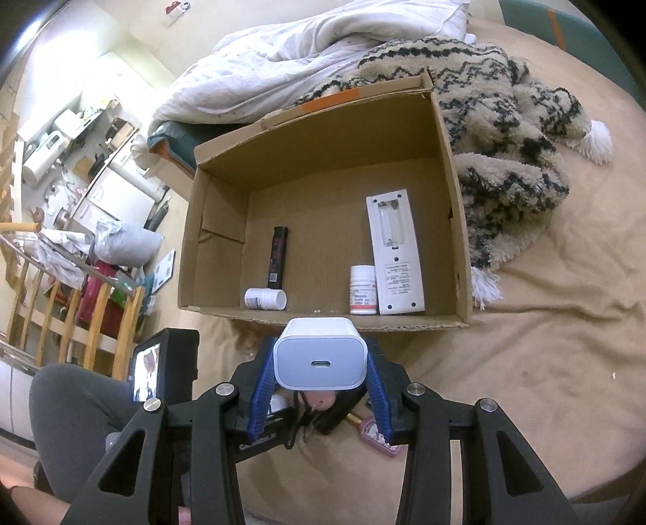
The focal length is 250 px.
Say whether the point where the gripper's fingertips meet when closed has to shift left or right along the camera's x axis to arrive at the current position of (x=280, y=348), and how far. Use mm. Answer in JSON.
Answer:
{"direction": "left", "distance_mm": 19}

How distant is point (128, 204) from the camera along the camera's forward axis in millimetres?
1968

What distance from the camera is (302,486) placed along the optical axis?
19.2 cm

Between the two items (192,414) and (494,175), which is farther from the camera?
(494,175)

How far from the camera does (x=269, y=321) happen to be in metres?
0.190

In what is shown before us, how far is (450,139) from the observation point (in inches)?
9.24

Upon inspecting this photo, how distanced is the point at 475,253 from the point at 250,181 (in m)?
0.295

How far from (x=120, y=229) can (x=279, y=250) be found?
6.037ft

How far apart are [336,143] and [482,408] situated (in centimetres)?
25.8

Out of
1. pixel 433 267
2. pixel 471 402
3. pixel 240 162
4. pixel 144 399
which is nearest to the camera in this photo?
pixel 144 399

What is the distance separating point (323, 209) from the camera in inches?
11.61

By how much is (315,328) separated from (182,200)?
7.550 feet

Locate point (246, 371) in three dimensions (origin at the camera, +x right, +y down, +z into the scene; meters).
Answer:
(-0.029, 0.035, 0.089)

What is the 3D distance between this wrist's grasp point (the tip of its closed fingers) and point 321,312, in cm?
14.7

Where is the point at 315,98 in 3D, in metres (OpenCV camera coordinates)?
(-0.010, -0.327, 0.361)

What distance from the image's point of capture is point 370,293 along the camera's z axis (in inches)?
9.25

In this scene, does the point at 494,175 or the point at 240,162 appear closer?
the point at 494,175

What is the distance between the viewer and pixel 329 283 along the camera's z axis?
27.8 cm

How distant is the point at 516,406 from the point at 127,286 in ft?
6.428

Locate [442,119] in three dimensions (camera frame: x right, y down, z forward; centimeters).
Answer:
(8.9, -11.9, 14.0)

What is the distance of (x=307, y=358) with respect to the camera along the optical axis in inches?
4.14

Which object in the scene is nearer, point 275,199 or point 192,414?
point 192,414

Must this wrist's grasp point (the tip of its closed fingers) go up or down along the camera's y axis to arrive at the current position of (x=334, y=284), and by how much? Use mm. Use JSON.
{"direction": "up", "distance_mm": 32}

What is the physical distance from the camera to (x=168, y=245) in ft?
5.371

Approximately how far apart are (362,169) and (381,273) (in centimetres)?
13.4

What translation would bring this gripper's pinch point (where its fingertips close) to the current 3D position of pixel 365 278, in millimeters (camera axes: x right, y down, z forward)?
(42, -38, 108)

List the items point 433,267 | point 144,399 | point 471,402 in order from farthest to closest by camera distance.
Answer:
point 433,267 > point 471,402 > point 144,399
